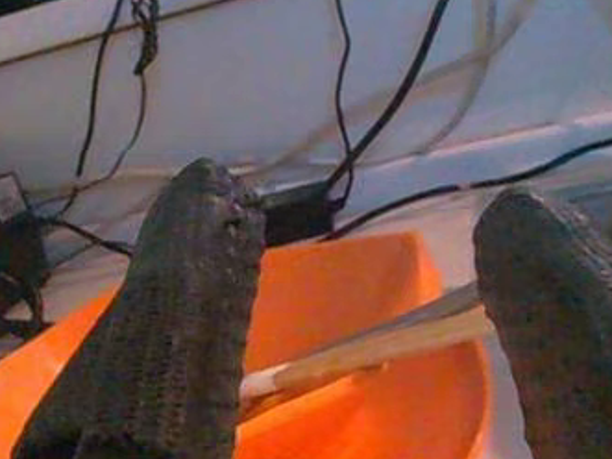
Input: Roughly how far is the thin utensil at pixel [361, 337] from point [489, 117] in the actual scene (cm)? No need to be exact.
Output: 40 centimeters or so.
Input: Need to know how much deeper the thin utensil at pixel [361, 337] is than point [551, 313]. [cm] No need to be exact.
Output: About 16 centimeters.
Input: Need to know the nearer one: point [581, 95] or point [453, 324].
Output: That's point [453, 324].
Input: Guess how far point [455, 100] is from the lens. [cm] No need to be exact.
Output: Maybe 59 centimeters.
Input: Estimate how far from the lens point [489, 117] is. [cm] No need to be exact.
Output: Depth: 59 centimeters.
